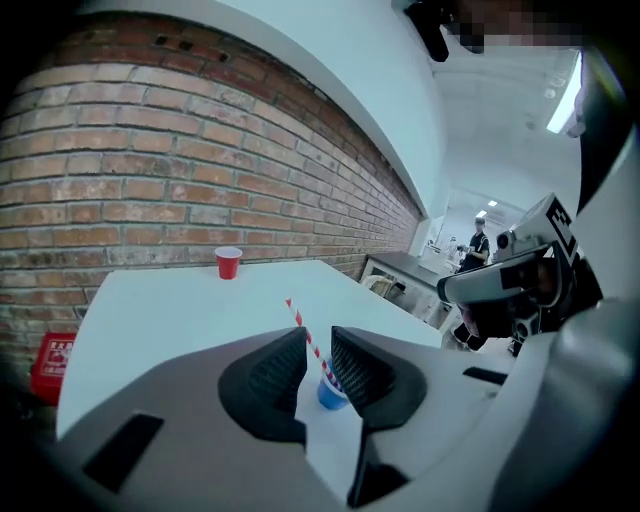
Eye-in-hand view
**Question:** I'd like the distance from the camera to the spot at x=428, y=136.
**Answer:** 105.6 centimetres

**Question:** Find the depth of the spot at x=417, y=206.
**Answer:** 200.8 centimetres

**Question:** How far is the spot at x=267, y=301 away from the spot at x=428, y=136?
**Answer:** 186.6 centimetres

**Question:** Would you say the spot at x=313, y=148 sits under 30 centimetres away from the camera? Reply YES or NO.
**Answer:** NO

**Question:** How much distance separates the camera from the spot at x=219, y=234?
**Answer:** 43.6 centimetres

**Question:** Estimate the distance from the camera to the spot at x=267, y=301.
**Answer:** 38.2 centimetres

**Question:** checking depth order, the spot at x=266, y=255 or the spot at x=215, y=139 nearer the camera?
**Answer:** The spot at x=215, y=139

